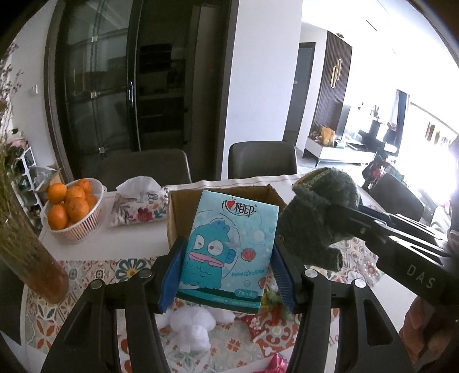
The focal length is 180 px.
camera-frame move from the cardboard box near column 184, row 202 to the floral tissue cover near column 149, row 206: 0.123 metres to the left, 0.015 metres down and 0.079 metres forward
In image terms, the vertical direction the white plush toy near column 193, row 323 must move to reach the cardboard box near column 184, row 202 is up.
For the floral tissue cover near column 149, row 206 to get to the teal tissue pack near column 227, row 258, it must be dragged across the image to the right.
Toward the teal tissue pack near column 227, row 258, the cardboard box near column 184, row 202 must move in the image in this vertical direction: down.
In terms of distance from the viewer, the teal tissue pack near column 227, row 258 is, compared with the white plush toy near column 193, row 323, closer.
